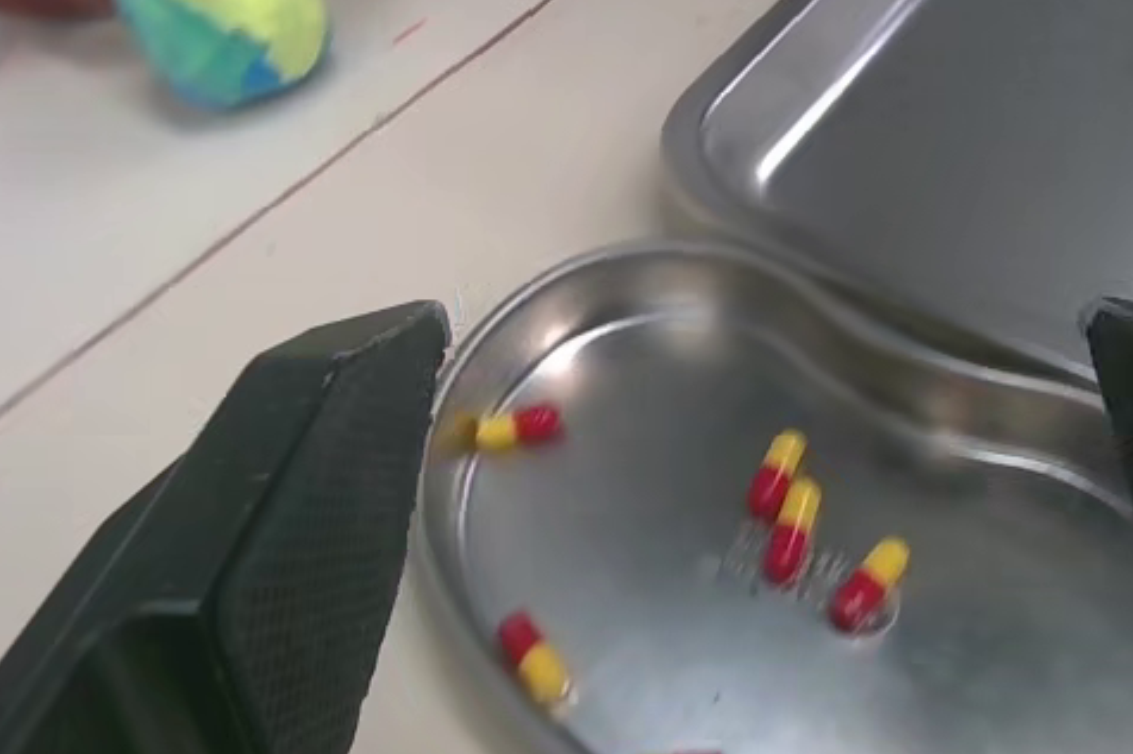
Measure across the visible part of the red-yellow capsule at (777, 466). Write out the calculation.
Real size ≈ 2.2 cm
Edges: (756, 516), (793, 431)
Size in pixels = √((793 - 756)² + (516 - 431)²) = 93 px
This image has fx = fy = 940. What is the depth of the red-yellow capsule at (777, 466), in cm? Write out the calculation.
Depth = focal length × real size / size in pixels = 940 × 2.2 / 93 = 22.2 cm
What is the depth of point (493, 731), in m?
0.172
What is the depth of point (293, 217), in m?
0.282
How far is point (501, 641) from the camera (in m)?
0.182
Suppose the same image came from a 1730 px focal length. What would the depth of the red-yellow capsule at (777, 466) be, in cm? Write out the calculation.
Depth = focal length × real size / size in pixels = 1730 × 2.2 / 93 = 40.9 cm
